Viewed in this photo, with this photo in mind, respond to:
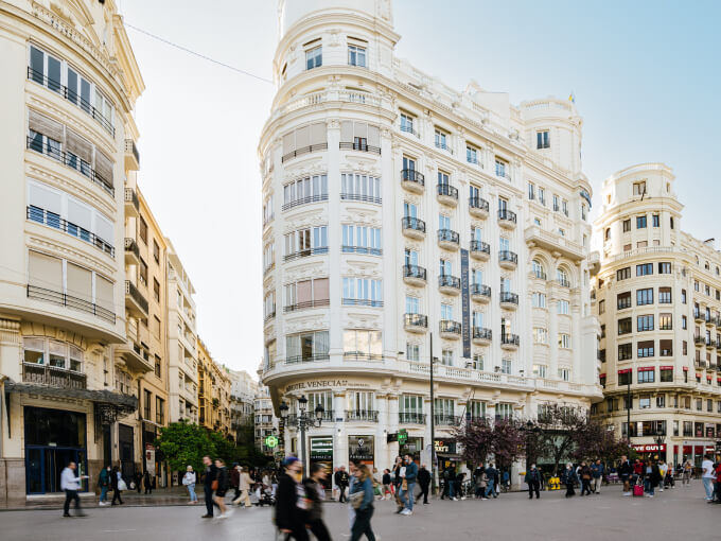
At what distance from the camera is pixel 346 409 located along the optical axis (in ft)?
136

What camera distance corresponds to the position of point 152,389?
52.8m

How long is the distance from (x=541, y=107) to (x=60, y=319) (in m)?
46.8

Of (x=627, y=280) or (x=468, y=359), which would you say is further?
(x=627, y=280)

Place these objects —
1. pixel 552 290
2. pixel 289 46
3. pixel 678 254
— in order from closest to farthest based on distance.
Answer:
pixel 289 46
pixel 552 290
pixel 678 254

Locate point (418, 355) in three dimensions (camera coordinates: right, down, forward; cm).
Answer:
(366, 540, 4507)

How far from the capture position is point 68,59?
1217 inches

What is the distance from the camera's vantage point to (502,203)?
53682 millimetres

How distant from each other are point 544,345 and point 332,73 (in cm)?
2687

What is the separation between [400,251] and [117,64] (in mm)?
19491

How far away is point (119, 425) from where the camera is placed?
40.1 meters

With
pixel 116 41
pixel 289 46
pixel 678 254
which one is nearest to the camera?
pixel 116 41

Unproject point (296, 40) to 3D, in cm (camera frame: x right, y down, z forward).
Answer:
(-420, -1504, 4676)

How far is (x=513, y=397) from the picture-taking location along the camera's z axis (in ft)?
170

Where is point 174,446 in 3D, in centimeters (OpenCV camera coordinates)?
(-1104, 1042, 4249)

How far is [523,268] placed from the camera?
5400 centimetres

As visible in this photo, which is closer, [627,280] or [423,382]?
[423,382]

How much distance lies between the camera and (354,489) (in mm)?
13097

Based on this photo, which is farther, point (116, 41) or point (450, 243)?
point (450, 243)

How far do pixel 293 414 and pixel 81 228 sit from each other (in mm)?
18153

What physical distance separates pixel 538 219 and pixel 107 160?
35.7 m

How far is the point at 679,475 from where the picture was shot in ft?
206

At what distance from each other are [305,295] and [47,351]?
16353 mm
